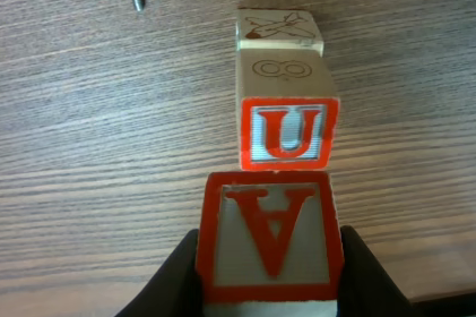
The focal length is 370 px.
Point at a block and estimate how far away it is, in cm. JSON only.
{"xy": [268, 246], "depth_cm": 7.8}
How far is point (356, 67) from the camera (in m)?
0.175
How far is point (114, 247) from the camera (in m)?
0.239
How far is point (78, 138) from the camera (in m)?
0.181
